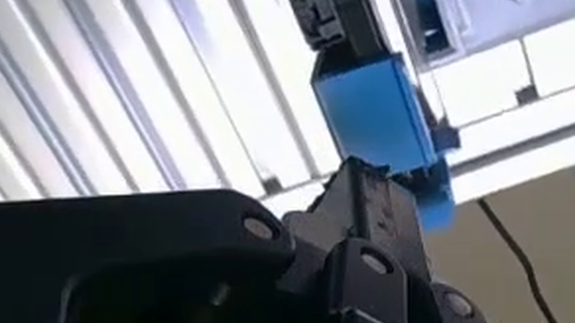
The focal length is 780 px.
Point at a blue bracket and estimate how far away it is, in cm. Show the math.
Position in the image: (373, 105)
Endpoints: (343, 69), (452, 214)
Apparent span = √((452 - 343)² + (214 - 69)²) = 181 px
Physical span ≈ 4.1 cm
Depth = focal length · physical span / apparent span = 780 · 4.1 / 181 = 17.7 cm
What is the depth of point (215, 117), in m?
0.338
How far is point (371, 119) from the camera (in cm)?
16.8
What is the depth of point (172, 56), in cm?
32.3
